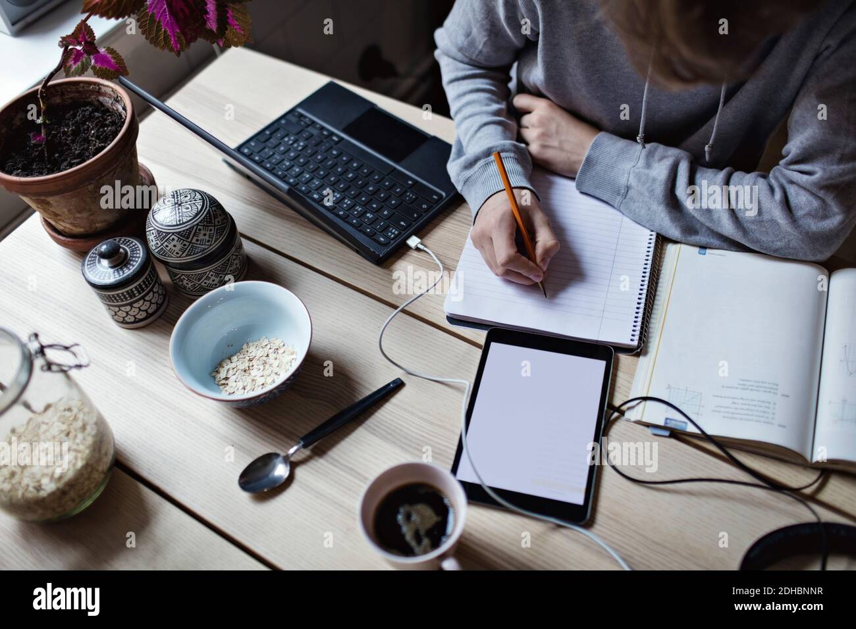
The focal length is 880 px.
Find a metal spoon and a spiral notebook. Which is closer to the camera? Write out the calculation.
Metal spoon: at (281, 464), depth ≈ 84.4 cm
Spiral notebook: at (573, 276), depth ≈ 94.1 cm
Compare the depths: 84.4 < 94.1
Closer to the camera: metal spoon
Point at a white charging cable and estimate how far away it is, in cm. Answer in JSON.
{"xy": [465, 403], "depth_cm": 87.2}
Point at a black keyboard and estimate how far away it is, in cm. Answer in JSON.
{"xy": [343, 185], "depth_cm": 103.5}
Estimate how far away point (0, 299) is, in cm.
98.0
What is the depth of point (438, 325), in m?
0.94
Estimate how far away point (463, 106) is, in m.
1.07
